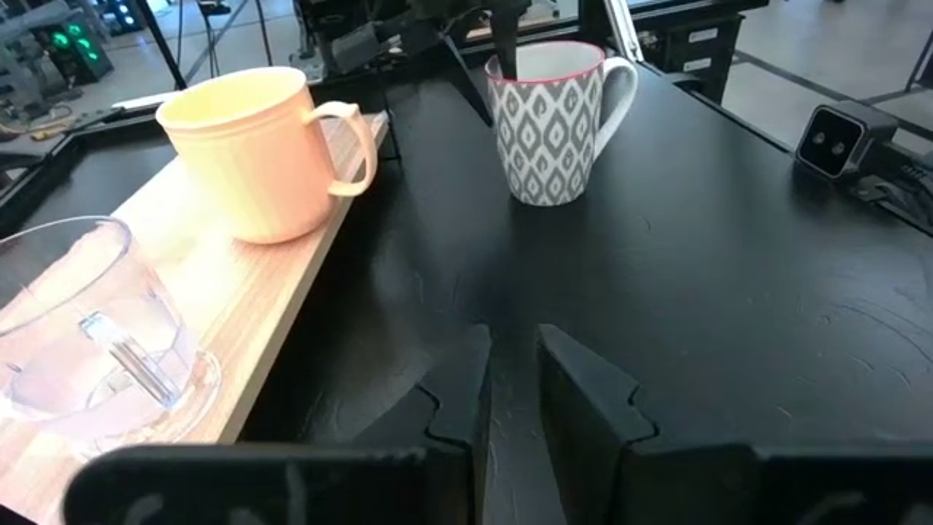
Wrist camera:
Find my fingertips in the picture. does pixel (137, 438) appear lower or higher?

lower

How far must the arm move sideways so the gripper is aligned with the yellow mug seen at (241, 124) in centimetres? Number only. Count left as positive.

+13.2

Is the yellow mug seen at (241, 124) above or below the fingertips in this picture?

above

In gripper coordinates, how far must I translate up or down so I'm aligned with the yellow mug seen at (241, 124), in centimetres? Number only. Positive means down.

-4.2

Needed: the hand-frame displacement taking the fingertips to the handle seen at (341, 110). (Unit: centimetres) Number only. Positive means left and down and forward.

[+8.4, -4.8, +18.7]

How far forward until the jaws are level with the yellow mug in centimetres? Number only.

16.3

